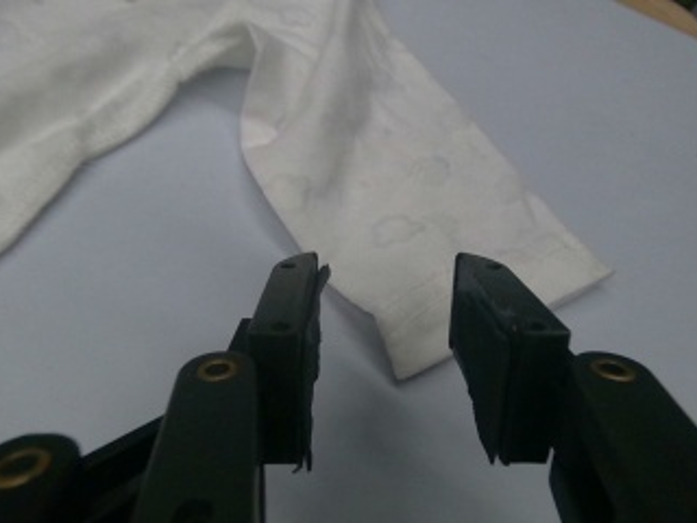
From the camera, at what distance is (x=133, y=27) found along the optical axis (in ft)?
0.57

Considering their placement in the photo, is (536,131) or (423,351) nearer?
(423,351)

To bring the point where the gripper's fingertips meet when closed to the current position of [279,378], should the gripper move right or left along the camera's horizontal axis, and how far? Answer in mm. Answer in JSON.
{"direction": "left", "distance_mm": 18}

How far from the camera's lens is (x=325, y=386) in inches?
4.87

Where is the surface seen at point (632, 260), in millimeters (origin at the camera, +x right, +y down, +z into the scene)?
(104, 0, 173)

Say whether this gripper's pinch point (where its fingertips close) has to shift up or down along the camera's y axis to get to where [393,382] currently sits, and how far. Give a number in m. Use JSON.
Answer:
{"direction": "down", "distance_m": 0.026}

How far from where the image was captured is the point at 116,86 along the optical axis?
15.6 cm

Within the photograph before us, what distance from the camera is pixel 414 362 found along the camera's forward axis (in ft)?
0.43

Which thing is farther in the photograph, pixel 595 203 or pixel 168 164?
pixel 595 203

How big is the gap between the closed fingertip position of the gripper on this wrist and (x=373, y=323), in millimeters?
26

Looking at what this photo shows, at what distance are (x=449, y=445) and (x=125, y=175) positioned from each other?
0.396 feet

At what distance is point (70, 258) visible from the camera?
0.12 meters

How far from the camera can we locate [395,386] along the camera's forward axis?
5.04 inches

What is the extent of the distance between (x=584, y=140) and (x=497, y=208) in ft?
0.22

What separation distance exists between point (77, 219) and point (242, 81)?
0.08 metres

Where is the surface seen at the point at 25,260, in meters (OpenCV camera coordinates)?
(-0.084, 0.000, 0.122)

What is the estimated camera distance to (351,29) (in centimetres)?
20.4

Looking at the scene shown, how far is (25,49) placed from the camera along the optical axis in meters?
0.16

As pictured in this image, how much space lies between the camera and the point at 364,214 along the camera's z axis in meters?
0.15

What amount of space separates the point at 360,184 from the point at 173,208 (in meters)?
0.06

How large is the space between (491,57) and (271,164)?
129mm

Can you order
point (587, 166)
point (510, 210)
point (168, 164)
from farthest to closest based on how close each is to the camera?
point (587, 166) → point (510, 210) → point (168, 164)

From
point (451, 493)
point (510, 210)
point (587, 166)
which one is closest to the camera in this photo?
point (451, 493)

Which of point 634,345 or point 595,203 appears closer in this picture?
point 634,345

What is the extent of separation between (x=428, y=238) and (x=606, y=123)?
122 millimetres

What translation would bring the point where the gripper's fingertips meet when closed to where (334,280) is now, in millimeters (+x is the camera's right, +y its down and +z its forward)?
(-12, -1, 27)

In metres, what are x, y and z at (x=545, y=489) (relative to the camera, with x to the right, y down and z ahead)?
(0.051, 0.059, 0.123)
